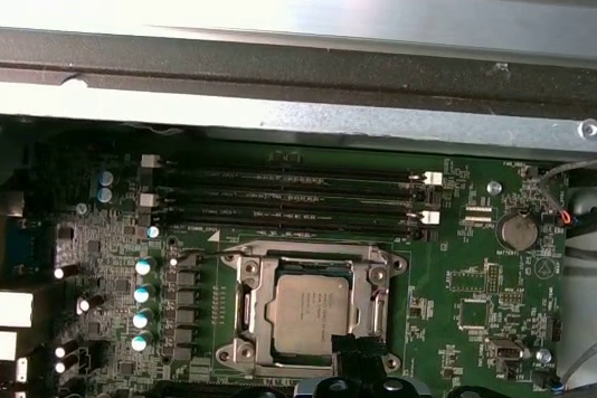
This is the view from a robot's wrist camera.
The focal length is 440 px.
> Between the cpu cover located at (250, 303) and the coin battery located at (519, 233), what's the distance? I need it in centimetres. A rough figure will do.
Estimated: 15 cm.
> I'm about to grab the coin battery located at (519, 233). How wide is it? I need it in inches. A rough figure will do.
About 1 in.
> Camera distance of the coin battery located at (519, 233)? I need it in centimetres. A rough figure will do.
Somewhere near 24 cm.
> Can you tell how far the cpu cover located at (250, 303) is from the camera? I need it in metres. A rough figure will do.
Depth: 0.24 m.
